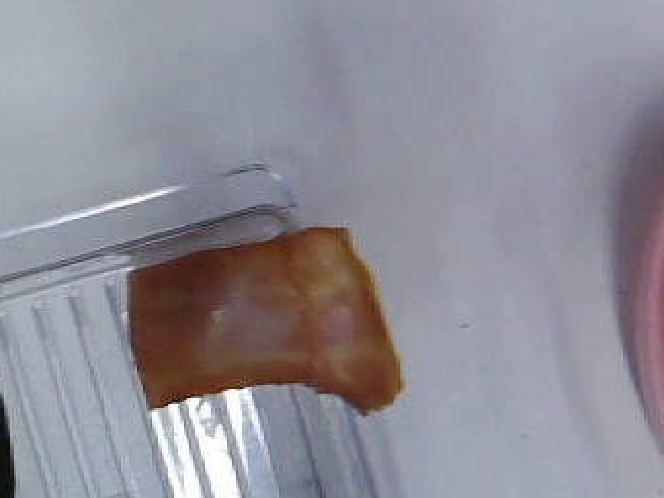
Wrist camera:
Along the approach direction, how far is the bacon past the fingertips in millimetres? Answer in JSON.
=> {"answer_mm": 159}
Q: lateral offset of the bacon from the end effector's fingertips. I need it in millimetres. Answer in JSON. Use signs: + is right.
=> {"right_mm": -31}
